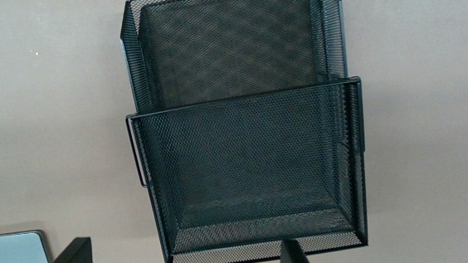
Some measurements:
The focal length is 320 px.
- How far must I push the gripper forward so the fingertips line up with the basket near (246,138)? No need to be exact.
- 34 cm
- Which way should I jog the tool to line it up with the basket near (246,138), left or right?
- right
